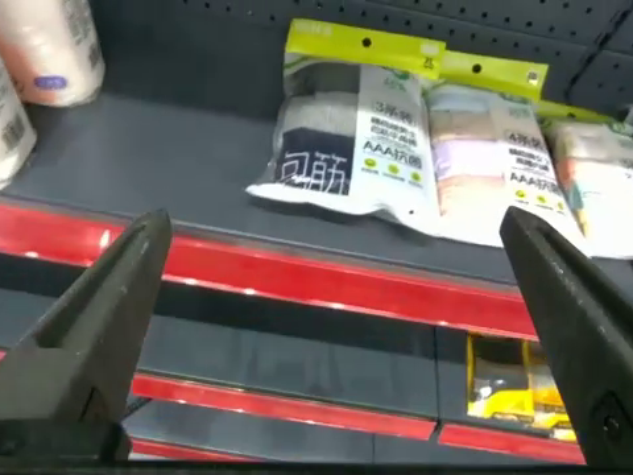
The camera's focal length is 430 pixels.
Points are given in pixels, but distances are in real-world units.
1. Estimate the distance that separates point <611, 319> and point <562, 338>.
12 millimeters
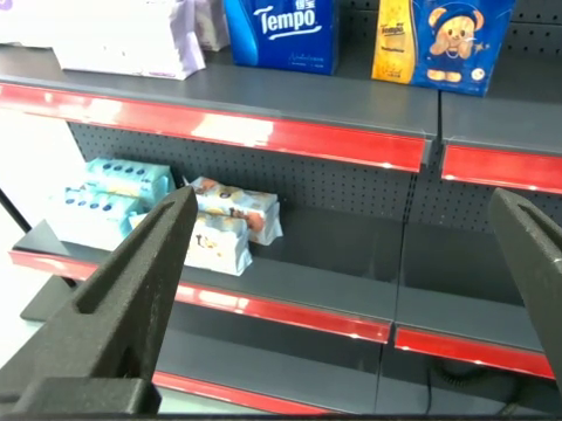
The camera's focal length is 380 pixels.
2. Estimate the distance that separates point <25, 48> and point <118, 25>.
253 millimeters
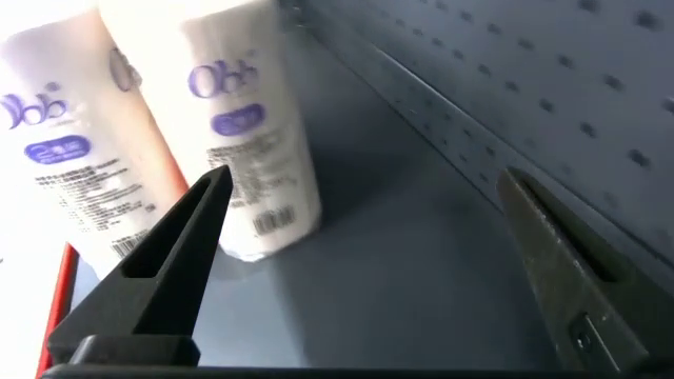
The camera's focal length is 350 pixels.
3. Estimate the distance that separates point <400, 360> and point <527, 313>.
82 millimeters
